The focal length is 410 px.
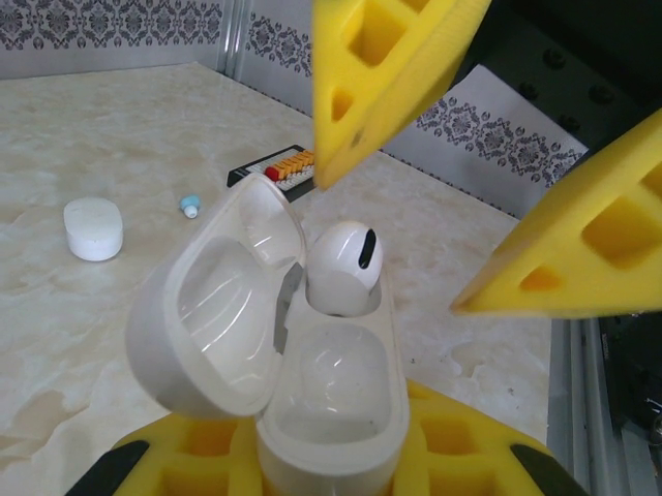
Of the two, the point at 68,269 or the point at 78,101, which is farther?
the point at 78,101

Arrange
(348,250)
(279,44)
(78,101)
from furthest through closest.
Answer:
(279,44)
(78,101)
(348,250)

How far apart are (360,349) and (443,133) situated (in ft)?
2.318

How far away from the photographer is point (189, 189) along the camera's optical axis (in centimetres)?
43.3

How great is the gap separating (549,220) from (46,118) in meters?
0.550

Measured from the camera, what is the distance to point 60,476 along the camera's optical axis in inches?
7.96

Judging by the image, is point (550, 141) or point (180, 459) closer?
point (180, 459)

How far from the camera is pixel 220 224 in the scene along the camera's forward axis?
6.9 cm

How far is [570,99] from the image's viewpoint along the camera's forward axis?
0.388ft

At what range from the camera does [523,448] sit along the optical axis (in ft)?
0.202

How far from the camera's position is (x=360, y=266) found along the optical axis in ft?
0.268

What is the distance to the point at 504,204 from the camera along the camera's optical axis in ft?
2.322

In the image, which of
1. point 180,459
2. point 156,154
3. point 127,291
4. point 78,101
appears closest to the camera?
point 180,459

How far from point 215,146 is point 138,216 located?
188 millimetres

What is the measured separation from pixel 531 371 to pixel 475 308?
1.107 feet

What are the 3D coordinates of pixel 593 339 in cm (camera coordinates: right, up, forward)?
(28.3, -9.3, 42.3)

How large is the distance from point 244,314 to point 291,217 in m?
0.034

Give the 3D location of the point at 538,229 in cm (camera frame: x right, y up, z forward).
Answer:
(4.3, 0.4, 8.0)

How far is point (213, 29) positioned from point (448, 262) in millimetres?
639

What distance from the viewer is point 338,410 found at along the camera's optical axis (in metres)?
0.060

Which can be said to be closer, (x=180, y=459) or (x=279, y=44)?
(x=180, y=459)

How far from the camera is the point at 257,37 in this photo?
795mm

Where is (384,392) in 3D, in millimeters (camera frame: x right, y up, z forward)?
(9, -22, 63)
